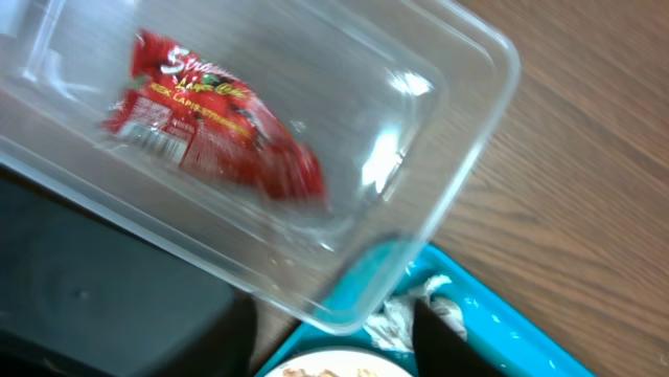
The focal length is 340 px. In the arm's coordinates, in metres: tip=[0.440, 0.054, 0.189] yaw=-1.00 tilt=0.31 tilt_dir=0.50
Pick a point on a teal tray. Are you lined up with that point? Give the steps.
Teal tray: at (505, 338)
Going straight down, the gripper lands at: (329, 195)
Error right in the image ≈ 0.159 m
Error up in the image ≈ -0.130 m
Image right, in the arm's axes = (cos(yaw), sin(yaw)) = (cos(-1.00), sin(-1.00)) = (0.540, -0.841)
Image up, in the arm's axes = (-sin(yaw), cos(yaw)) = (0.841, 0.540)
Move = error right × image right + error up × image up = 0.159 × (0.540, -0.841) + (-0.130) × (0.841, 0.540) = (-0.023, -0.204) m
Goal = tip + move = (0.440, 0.054) + (-0.023, -0.204) = (0.417, -0.150) m
Distance to move = √((-0.023)² + (-0.204)²) = 0.205 m
Lined up (within 0.02 m)? 0.205 ≥ 0.02, so no
